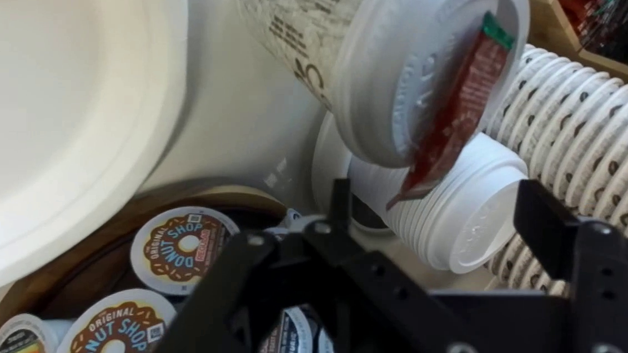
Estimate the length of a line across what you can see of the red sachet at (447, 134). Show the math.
Actual size ≈ 7.5 cm
Endpoints: (415, 198), (503, 28)
Apparent size = √((503 - 415)² + (198 - 28)²) = 191 px
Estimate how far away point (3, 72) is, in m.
0.158
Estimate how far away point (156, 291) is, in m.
0.177
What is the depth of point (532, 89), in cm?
27.0
